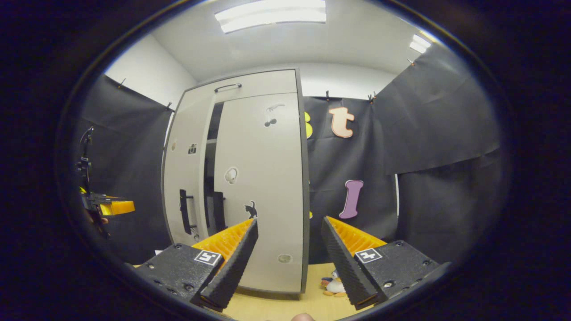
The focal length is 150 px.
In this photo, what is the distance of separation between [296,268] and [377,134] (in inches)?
40.44

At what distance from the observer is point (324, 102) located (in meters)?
1.000

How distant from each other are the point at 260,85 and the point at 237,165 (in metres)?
0.331

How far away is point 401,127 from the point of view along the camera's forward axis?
0.629 m

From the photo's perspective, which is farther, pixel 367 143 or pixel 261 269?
pixel 367 143

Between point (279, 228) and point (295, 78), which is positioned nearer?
point (279, 228)

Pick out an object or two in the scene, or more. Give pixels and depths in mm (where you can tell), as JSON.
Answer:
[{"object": "cabinet", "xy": [258, 187], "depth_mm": 366}, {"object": "small penguin toy", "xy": [334, 285]}]

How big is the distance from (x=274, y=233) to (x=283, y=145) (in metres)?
0.279

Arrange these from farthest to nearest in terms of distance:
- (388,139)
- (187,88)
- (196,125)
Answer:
(187,88) > (388,139) > (196,125)

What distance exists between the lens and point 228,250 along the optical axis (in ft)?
0.272

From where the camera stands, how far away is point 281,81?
1.419ft

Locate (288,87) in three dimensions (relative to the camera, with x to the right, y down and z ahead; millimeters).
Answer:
(9, -299, 424)

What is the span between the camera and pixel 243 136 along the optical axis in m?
0.393

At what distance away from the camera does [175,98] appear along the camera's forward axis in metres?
0.999

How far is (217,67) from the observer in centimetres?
113.1

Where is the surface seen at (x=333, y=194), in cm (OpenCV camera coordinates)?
(29.8, 22.2, 85.5)

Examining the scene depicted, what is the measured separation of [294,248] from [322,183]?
58.8 centimetres

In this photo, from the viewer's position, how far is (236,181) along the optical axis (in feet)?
1.217
